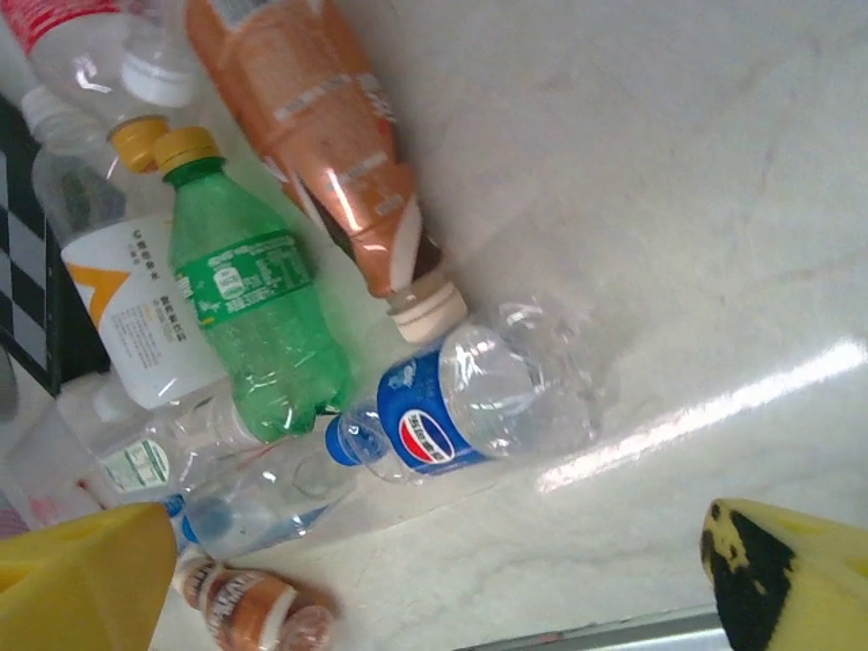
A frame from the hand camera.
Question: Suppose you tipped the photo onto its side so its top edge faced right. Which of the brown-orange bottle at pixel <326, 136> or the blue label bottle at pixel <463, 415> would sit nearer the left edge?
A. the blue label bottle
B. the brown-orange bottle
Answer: A

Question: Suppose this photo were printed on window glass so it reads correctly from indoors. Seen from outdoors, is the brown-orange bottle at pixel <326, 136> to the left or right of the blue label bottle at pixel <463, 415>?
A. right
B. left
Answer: A

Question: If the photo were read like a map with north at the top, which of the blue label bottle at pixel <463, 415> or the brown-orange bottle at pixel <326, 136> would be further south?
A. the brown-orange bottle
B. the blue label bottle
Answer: B

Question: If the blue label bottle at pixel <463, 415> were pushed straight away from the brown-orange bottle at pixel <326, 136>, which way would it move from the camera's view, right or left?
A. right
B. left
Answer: A

